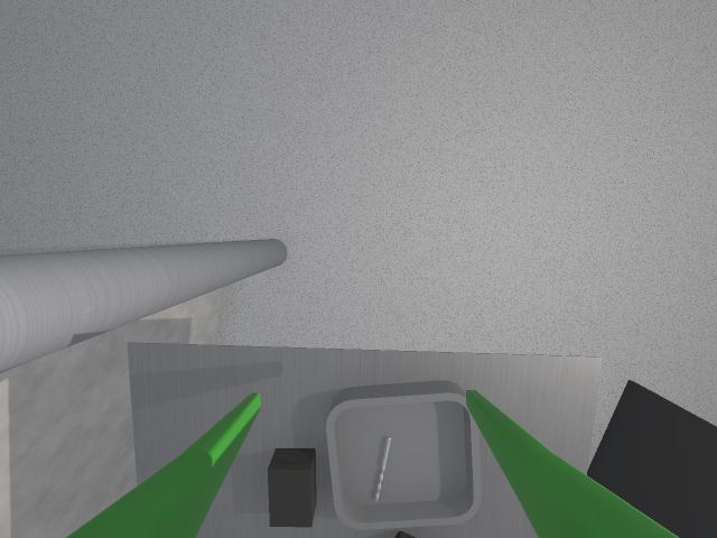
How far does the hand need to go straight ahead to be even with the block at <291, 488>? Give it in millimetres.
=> 48 mm.
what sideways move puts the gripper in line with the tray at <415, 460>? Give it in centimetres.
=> Right by 3.9 cm.
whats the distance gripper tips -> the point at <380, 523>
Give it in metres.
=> 0.134 m.
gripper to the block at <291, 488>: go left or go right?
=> Left.
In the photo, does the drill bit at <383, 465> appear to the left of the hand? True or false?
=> False.
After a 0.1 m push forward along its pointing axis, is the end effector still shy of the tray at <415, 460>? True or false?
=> False.
